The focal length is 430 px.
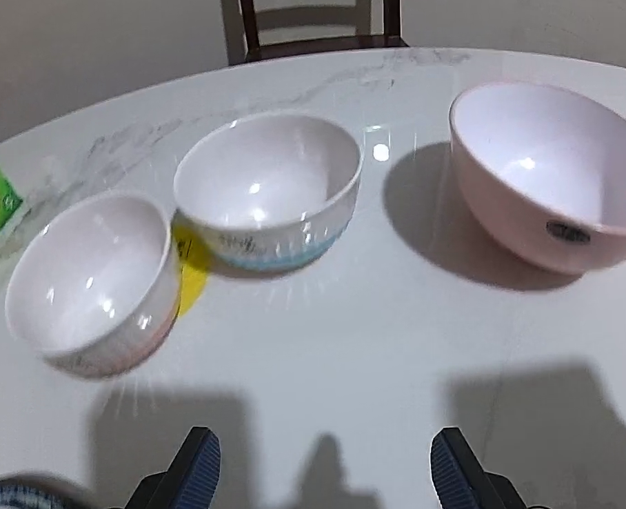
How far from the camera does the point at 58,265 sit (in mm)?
244

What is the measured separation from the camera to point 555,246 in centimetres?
19.1

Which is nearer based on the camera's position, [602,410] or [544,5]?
[602,410]

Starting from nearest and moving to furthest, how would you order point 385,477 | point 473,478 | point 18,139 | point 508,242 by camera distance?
point 473,478 < point 385,477 < point 508,242 < point 18,139

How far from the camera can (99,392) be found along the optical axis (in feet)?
0.745

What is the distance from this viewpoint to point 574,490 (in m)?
0.161

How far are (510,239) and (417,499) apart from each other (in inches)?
5.69

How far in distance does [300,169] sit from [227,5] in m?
0.839

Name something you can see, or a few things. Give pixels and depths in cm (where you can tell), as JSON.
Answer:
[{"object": "blue band", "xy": [281, 260]}, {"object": "white marble table", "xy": [327, 354], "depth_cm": 22.9}, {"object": "large pink bowl", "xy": [565, 181], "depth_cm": 28.3}, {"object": "yellow slip", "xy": [192, 270], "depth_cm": 28.0}]

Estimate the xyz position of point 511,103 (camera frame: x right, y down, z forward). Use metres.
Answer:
(0.134, -0.110, 0.260)

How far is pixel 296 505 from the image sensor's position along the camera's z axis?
0.177 m

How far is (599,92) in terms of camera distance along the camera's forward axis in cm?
41.4

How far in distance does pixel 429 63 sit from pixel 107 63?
857 millimetres

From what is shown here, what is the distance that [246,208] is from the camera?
30.0 centimetres

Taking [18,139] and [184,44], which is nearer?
[18,139]

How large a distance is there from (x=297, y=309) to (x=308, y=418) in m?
0.069

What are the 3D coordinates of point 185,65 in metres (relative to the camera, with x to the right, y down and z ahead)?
(-0.326, -0.498, 0.991)

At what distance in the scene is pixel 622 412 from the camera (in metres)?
0.183
